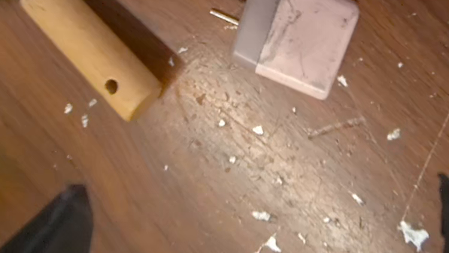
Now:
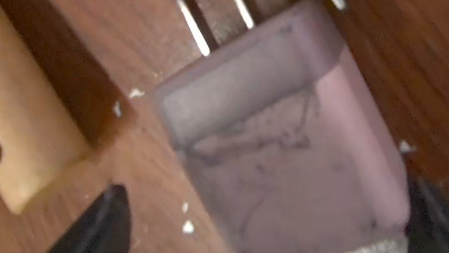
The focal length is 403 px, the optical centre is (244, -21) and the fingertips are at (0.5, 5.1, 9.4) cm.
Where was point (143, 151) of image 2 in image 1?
[191, 82]
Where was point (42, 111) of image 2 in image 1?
[134, 63]
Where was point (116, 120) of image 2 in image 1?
[172, 68]
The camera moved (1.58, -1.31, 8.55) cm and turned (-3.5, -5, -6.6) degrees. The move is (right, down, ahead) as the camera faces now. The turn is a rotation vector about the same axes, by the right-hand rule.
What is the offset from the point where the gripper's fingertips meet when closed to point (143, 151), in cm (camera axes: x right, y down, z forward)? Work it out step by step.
Same point in image 1: (191, 82)
Lens distortion: small
Corrected for the turn = (191, 82) rotated by (3.5, 5, 6.6) degrees = (217, 51)
Parallax in y = 51 − 151 = -100 px
Pixels from centre = 51 − (-21) = 72 px
Depth = (focal length × move down − pixels from centre × move ahead) ÷ parallax = (403 × (-1.31) − 72 × 8.55) ÷ (-100) = (-527.93 − 615.6) ÷ (-100) = -1143.53 ÷ (-100) = 11.4 cm
Right of the camera ≈ -2.9 cm
Down from the camera ≈ 4.6 cm
From the fingertips = (right, down, depth) − fingertips = (-2.9, 4.6, 11.4) − (0.5, 5.1, 9.4) = (-3.4, -0.5, 2.0) cm
Between the fingers? no
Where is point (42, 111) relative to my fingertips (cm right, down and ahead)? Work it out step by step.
Same point in image 1: (134, 63)
Lens distortion: small
Corrected for the turn = (134, 63) rotated by (3.5, 5, 6.6) degrees = (165, 25)
Parallax in x = 165 − 42 = 123 px
Pixels from centre = 165 − 244 = -79 px
Depth = (focal length × move right − pixels from centre × move ahead) ÷ parallax = (403 × 1.58 − (-79) × 8.55) ÷ 123 = (636.74 − (-675.45)) ÷ 123 = 1312.19 ÷ 123 = 10.7 cm
Right of the camera ≈ -5.4 cm
Down from the camera ≈ 3.3 cm
From the fingertips = (right, down, depth) − fingertips = (-5.4, 3.3, 10.7) − (0.5, 5.1, 9.4) = (-5.9, -1.8, 1.3) cm
Between the fingers? no
